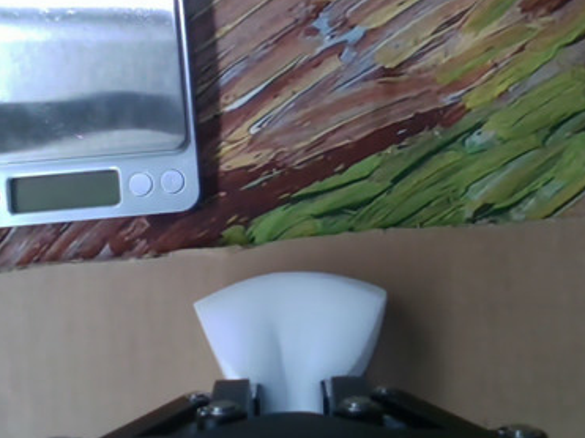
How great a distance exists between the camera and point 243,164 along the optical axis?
0.286 meters

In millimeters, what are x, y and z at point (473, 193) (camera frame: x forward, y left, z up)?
(285, -73, 10)

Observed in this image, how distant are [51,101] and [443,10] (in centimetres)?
16.0

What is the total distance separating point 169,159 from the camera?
10.92 inches

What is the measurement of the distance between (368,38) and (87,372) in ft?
0.569

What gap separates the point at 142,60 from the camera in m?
0.275

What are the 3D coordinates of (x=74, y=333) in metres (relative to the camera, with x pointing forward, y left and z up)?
(0.285, 0.086, -0.045)

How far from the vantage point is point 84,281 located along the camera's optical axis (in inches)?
11.22

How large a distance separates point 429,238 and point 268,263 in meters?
0.065

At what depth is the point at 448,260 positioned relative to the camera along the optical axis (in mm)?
282

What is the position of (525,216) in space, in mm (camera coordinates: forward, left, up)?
(285, -94, 1)

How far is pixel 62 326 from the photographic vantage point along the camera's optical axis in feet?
0.934

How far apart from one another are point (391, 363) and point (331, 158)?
85 millimetres

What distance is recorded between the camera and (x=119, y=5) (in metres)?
0.275

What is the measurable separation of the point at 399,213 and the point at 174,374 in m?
0.109

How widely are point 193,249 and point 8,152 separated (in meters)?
0.081

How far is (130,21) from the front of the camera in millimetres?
275

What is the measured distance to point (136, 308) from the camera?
0.284 metres
